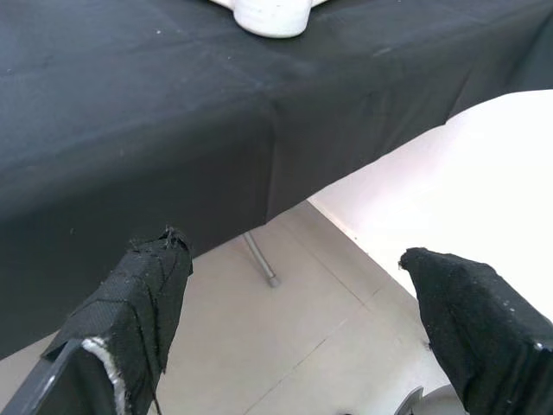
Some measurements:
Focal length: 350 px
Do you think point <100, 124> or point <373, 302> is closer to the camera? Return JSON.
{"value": "point <100, 124>"}
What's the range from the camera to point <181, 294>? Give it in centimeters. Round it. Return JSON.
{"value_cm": 9}
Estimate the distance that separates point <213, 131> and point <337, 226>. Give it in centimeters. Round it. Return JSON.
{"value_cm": 81}
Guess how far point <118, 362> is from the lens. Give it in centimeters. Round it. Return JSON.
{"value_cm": 6}
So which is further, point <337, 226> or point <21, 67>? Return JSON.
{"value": "point <337, 226>"}
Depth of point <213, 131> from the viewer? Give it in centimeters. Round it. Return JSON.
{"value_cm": 23}
